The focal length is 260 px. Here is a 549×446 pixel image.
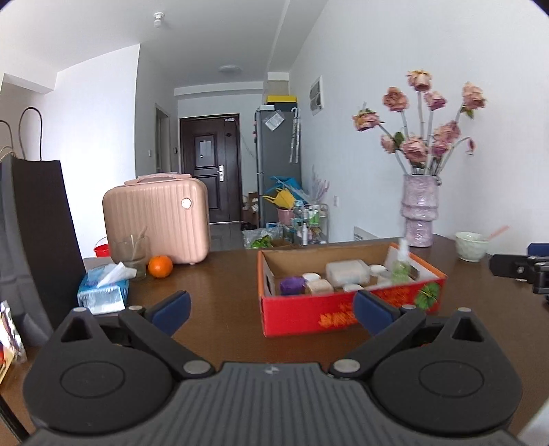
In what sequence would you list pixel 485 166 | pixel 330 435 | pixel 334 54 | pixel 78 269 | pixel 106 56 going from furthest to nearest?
pixel 106 56 > pixel 334 54 > pixel 485 166 > pixel 78 269 > pixel 330 435

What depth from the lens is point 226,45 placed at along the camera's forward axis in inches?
104.66

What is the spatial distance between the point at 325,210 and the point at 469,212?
164.9 cm

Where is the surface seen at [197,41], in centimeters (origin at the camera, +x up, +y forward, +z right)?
(232.1, 244.5, -93.1)

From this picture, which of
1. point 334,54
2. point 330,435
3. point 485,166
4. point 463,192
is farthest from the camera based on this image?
point 334,54

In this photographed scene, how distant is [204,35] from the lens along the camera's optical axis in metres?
2.314

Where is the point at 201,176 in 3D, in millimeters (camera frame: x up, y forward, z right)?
(1032, 4785, -1382)

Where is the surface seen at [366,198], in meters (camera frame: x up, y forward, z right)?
(0.200, 1.598, 0.613)

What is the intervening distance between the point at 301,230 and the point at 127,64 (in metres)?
2.806

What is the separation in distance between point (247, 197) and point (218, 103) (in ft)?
6.451

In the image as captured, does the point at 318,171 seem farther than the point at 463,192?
Yes

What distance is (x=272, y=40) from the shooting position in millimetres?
2570

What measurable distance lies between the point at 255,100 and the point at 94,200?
347.2 cm

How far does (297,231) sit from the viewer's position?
253.3 cm

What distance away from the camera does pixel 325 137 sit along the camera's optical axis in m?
2.249

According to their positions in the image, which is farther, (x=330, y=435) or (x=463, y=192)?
(x=463, y=192)

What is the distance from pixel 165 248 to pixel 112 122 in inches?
103.47

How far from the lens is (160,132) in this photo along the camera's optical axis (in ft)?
12.066

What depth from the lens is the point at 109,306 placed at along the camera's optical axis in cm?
42.0

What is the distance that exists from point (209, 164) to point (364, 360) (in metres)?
5.032

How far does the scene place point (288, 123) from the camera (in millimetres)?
3107

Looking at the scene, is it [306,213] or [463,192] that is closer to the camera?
[463,192]

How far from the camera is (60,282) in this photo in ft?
1.154
